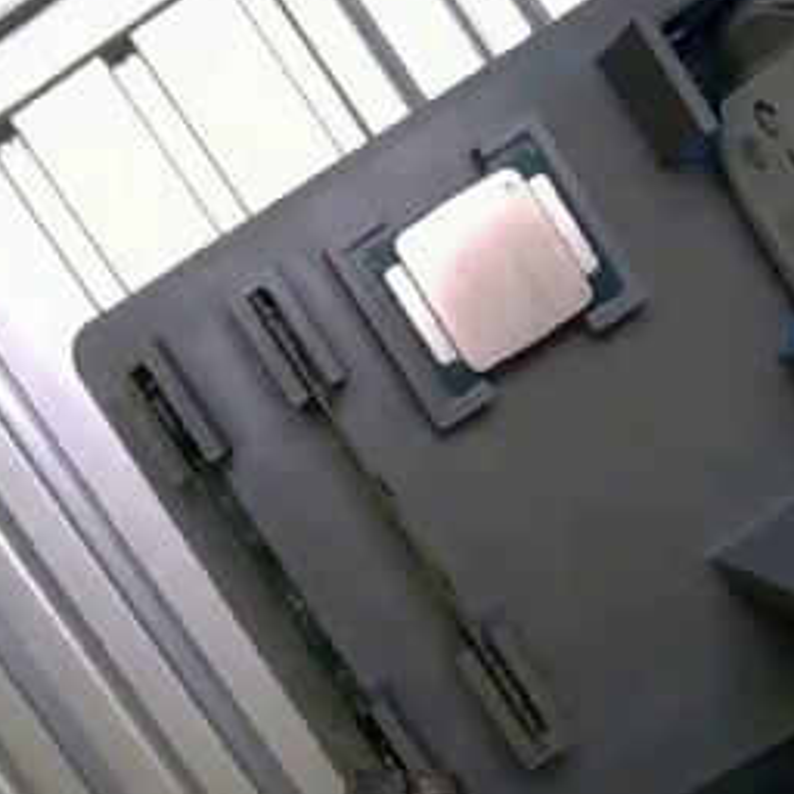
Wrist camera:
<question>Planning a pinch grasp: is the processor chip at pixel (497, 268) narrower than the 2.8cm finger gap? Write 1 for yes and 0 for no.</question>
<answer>0</answer>
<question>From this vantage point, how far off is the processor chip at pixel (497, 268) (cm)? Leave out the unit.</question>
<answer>31</answer>
